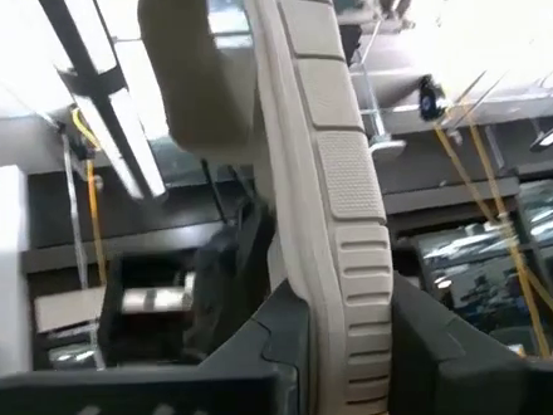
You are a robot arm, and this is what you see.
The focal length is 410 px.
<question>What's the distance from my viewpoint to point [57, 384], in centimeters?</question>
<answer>About 4 cm.</answer>
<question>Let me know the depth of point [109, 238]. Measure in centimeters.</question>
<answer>Around 344 cm.</answer>
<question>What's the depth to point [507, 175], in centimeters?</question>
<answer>About 385 cm from the camera.</answer>
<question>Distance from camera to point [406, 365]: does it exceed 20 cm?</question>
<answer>No</answer>
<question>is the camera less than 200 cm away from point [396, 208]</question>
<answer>No</answer>
